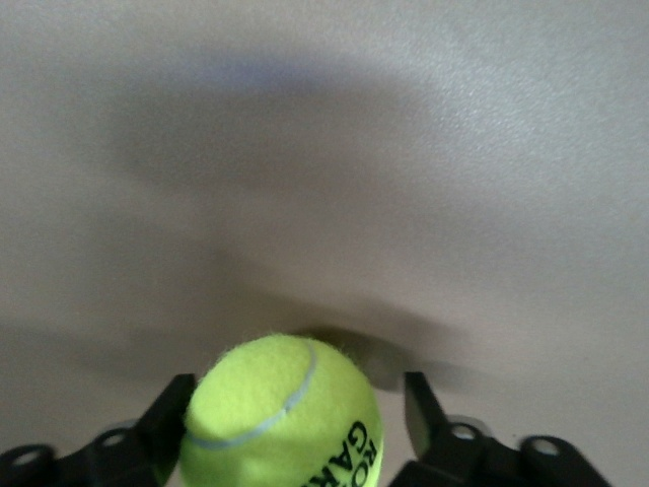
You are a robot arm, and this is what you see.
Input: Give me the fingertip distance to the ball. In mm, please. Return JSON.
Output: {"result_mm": 65}
